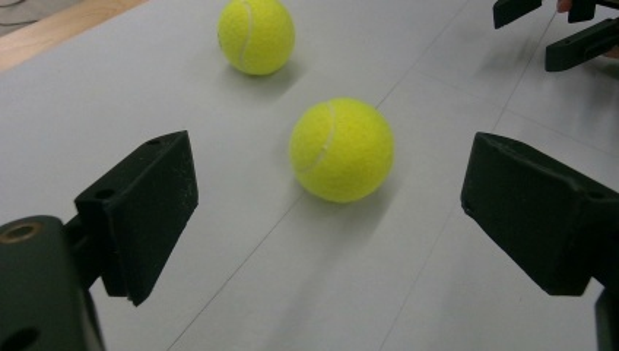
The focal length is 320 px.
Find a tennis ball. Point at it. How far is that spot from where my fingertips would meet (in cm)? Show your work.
Where the fingertips would meet: pixel (323, 161), depth ≈ 10.8 cm
Tennis ball: pixel (340, 151), depth ≈ 17.7 cm
Forward = object depth − fingertip depth = 17.7 − 10.8 = 6.9 cm
Right of the fingertips ≈ 1.3 cm
Down from the fingertips ≈ -0.9 cm
Distance = √(forward² + right² + down²) = √(6.9² + 1.3² + (-0.9)²) = 7.1 cm
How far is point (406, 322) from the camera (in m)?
0.179
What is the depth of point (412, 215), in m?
0.219
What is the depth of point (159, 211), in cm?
7.8
